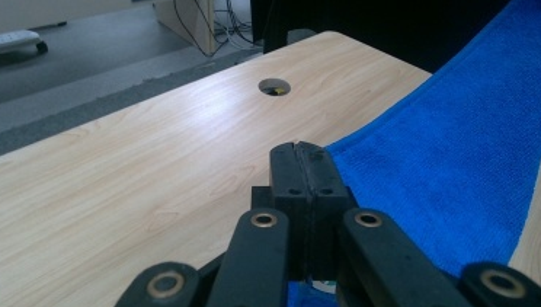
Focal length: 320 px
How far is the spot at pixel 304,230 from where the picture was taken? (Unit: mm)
The camera is 80 mm from the spot at pixel 304,230.
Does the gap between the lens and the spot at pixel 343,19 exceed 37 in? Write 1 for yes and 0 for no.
1
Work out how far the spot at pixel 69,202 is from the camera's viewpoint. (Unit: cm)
The depth is 30.0 cm.
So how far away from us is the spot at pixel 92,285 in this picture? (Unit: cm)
Roughly 24.8 cm.
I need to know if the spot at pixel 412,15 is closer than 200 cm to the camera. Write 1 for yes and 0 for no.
1
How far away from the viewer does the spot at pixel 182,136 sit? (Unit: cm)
I'd say 38.3 cm.
